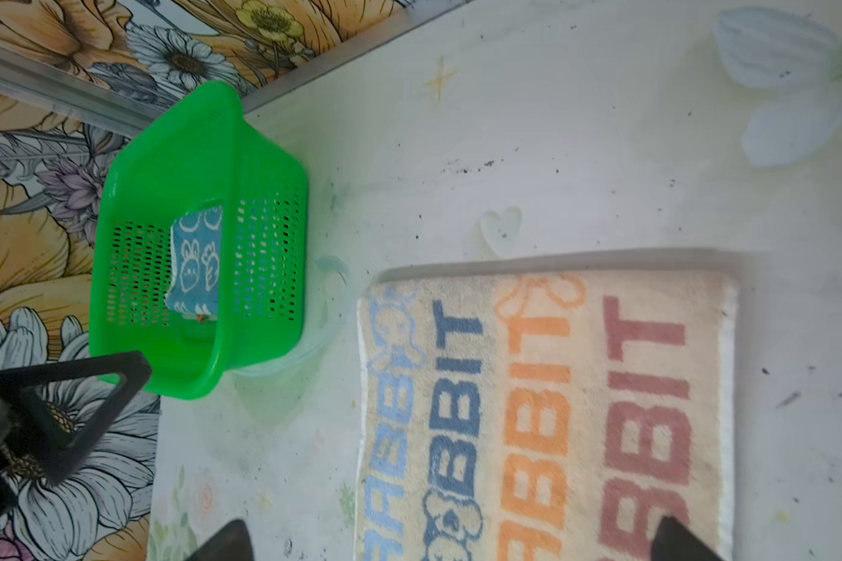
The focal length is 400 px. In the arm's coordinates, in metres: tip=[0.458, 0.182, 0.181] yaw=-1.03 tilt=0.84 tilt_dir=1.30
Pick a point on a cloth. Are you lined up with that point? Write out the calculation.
Cloth: pixel (548, 387)
Going straight down, the gripper lands at: (629, 431)
Gap right in the image ≈ -0.047 m
Gap up in the image ≈ 0.020 m
Image right, in the arm's axes = (cos(yaw), sin(yaw)) = (cos(-1.03), sin(-1.03)) = (0.515, -0.857)
Image up, in the arm's axes = (-sin(yaw), cos(yaw)) = (0.857, 0.515)
Move = gap right · image right + gap up · image up = -0.047 · (0.515, -0.857) + 0.020 · (0.857, 0.515) = (-0.007, 0.051) m
Goal = tip + move = (0.458, 0.182) + (-0.007, 0.051) = (0.451, 0.233) m
Length of the move = √((-0.007)² + 0.051²) = 0.051 m
Lined up (within 0.02 m)? 0.051 ≥ 0.02, so no
